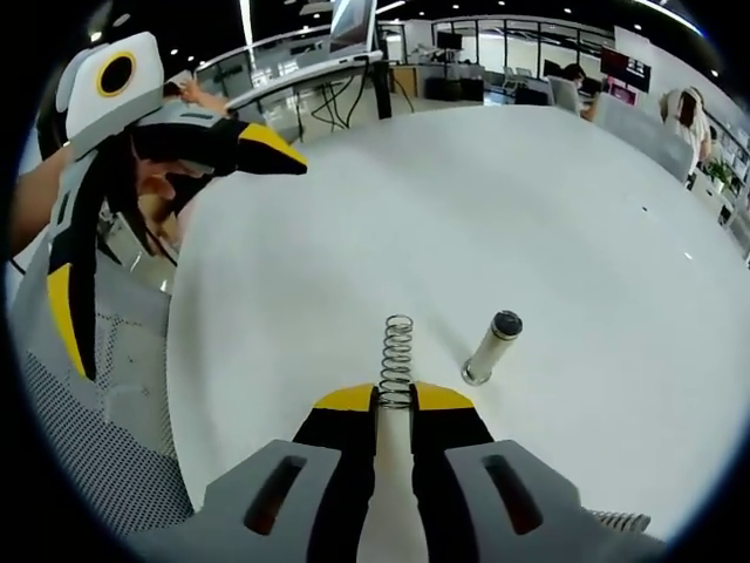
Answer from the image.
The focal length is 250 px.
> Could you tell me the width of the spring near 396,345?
Around 1.6 cm across.
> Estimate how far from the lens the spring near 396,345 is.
13.7 cm.
